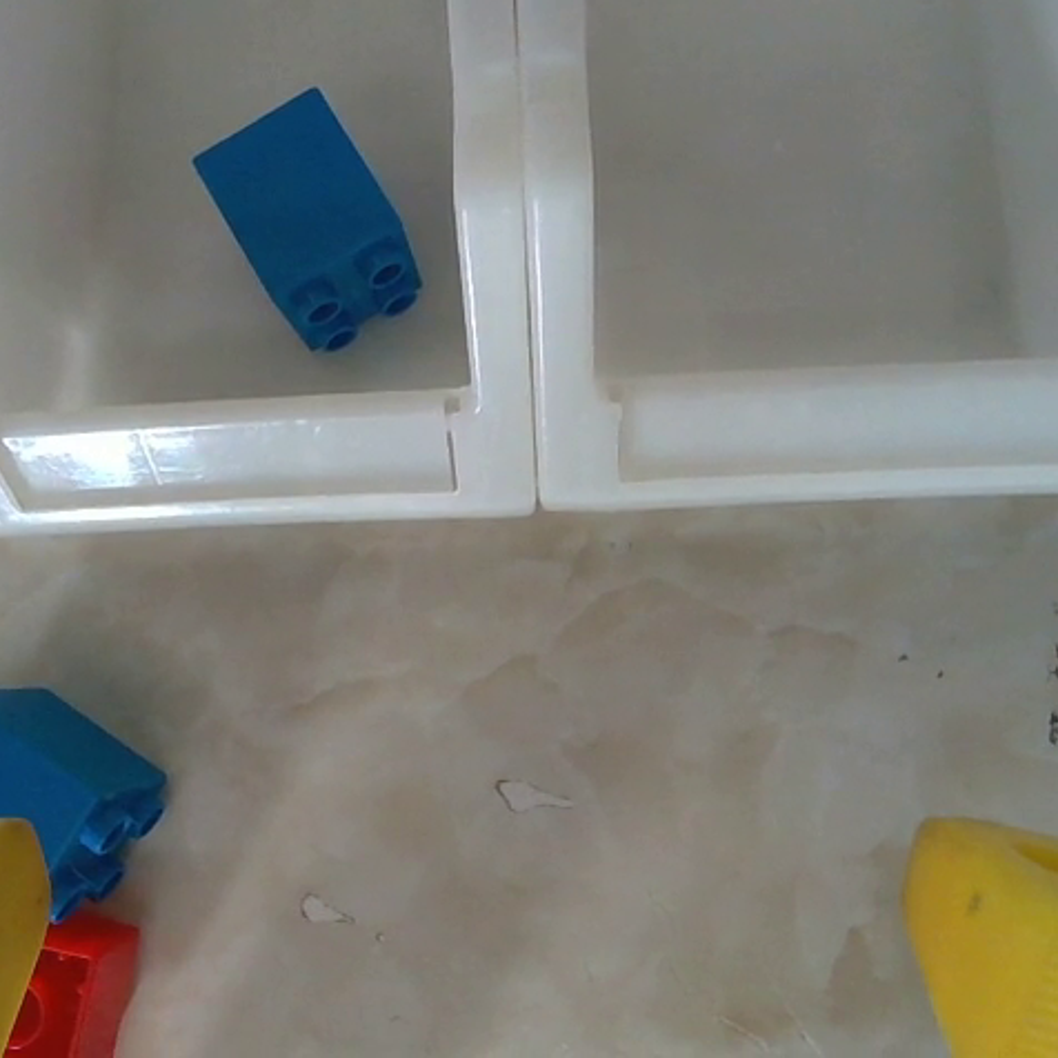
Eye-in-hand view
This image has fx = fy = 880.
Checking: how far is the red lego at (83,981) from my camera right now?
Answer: About 175 mm
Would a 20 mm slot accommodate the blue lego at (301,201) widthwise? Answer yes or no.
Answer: No
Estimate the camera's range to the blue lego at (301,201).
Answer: About 184 mm
